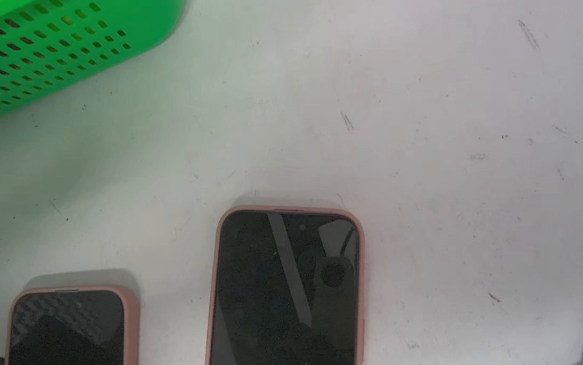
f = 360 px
Prompt: I'd like to know the distance between the spot at pixel (181, 238) and the spot at pixel (200, 328). Measure in mm.
Response: The spot at pixel (200, 328) lies at a distance from the spot at pixel (181, 238) of about 45 mm.

Prompt: I'd like to know the distance between the spot at pixel (344, 207) and the spot at pixel (168, 337). Measure in mm.
Response: The spot at pixel (168, 337) lies at a distance from the spot at pixel (344, 207) of about 110 mm.

Prompt: I'd like to know the distance between the spot at pixel (479, 5) and the spot at pixel (32, 364). Measure in mm.
Response: The spot at pixel (32, 364) lies at a distance from the spot at pixel (479, 5) of about 296 mm.

